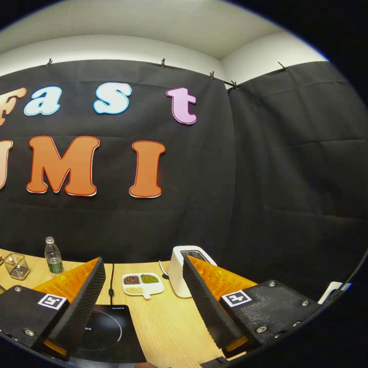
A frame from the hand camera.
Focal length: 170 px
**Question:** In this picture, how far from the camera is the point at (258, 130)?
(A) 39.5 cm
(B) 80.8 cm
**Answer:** (B)

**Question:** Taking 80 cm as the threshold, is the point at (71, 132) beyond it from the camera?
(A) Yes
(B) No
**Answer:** (B)

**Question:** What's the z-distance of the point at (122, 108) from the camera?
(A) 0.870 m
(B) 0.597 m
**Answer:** (B)

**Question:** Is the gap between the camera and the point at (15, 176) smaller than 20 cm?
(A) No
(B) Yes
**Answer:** (A)

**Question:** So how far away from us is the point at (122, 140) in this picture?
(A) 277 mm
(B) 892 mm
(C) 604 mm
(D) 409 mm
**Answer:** (C)

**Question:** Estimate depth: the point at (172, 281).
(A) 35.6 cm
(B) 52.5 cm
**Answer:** (B)

